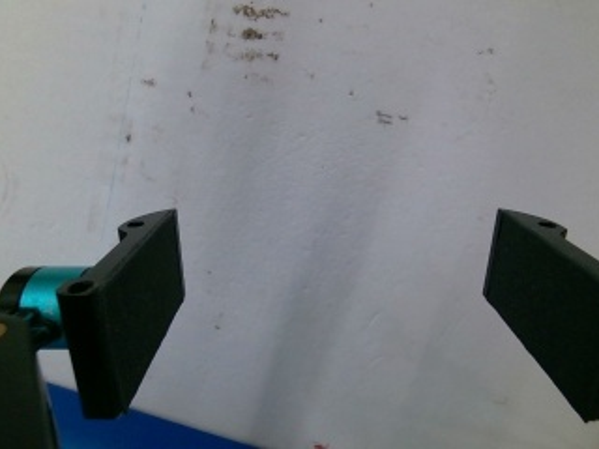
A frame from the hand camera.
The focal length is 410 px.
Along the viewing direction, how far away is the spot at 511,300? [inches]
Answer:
Around 3.8 in.
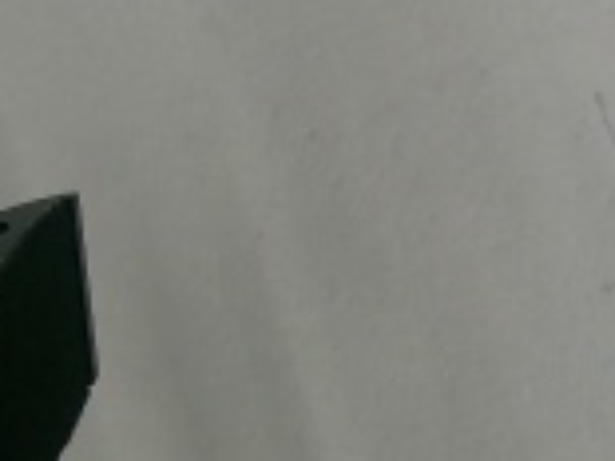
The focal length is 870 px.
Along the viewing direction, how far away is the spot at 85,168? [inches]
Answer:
Around 7.4 in.
